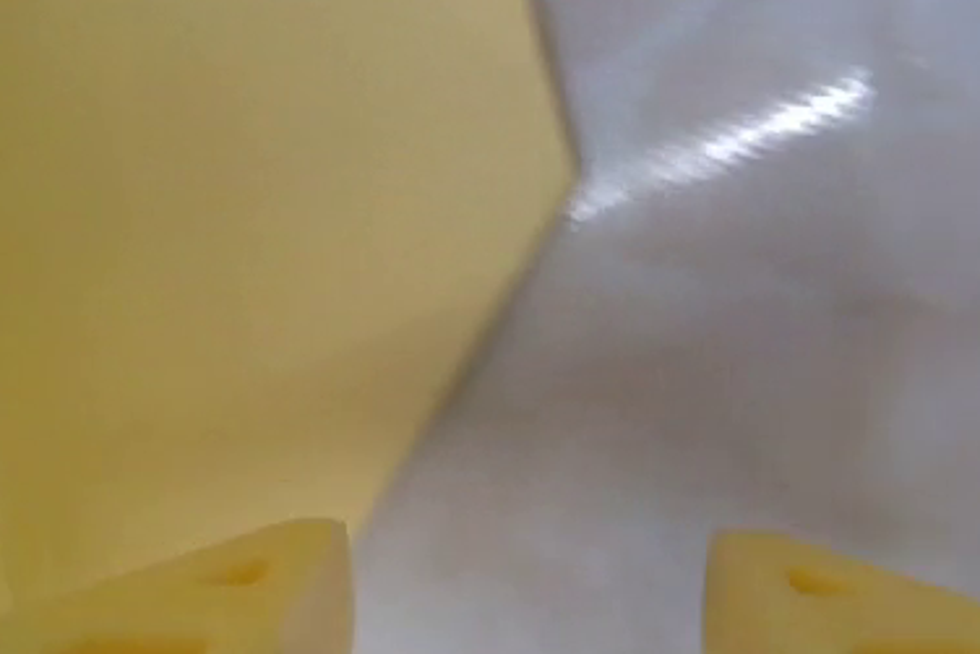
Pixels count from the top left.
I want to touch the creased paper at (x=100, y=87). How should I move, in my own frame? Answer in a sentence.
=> Go 5.0 cm left, 3.1 cm up and 4.3 cm forward.
